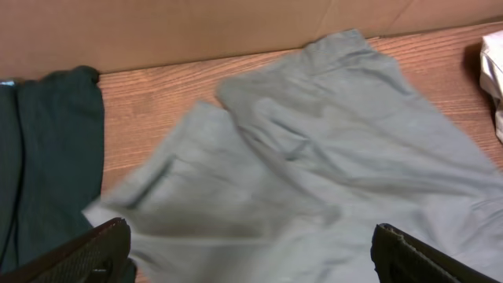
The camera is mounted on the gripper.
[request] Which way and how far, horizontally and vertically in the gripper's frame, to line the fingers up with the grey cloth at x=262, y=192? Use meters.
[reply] right 0.016 m, down 0.175 m
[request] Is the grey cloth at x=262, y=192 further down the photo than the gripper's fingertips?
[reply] no
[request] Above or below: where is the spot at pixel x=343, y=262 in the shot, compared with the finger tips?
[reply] below
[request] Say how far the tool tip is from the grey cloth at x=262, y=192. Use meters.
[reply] 0.310 m
